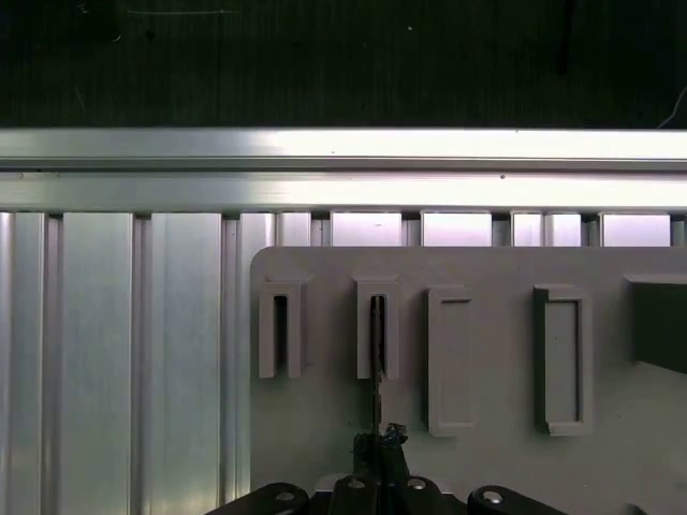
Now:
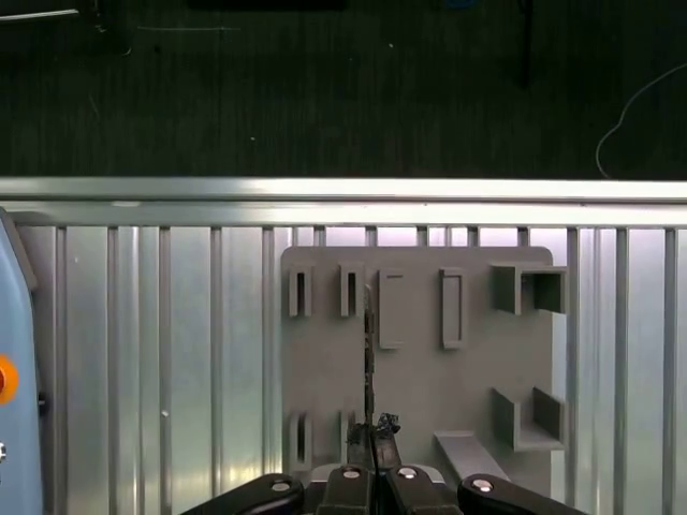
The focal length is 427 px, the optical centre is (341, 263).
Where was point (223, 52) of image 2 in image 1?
[223, 37]
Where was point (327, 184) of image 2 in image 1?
[335, 137]
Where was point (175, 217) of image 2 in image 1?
[73, 195]
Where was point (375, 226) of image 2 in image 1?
[418, 212]
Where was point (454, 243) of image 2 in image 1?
[557, 241]
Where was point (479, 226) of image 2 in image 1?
[601, 212]
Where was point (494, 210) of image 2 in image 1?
[627, 186]
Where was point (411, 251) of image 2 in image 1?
[483, 255]
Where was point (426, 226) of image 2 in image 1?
[509, 213]
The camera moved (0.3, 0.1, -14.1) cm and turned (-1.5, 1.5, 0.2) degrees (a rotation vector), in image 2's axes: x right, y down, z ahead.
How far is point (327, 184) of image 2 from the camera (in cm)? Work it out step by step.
Same point in image 1: (335, 137)
Lens distortion: small
Without the rotation = (335, 137) rotated by (1.5, -1.5, -0.2) degrees = (323, 125)
Parallax in y = 125 − 184 = -59 px
Pixels from centre = 125 − 263 = -138 px
Depth = (focal length × move down − pixels from centre × move ahead) ÷ parallax = (427 × 0.1 − (-138) × (-14.1)) ÷ (-59) = (42.7 − 1945.8) ÷ (-59) = -1903.1 ÷ (-59) = 32.3 cm
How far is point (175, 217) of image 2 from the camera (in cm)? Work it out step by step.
Same point in image 1: (73, 195)
Lens distortion: small
Without the rotation = (73, 195) rotated by (1.5, -1.5, -0.2) degrees = (56, 183)
Parallax in x = 56 − 175 = -119 px
Pixels from centre = 56 − 341 = -285 px
Depth = (focal length × move right − pixels from centre × move ahead) ÷ parallax = (427 × 0.3 − (-285) × (-14.1)) ÷ (-119) = (128.1 − 4018.5) ÷ (-119) = -3890.4 ÷ (-119) = 32.7 cm
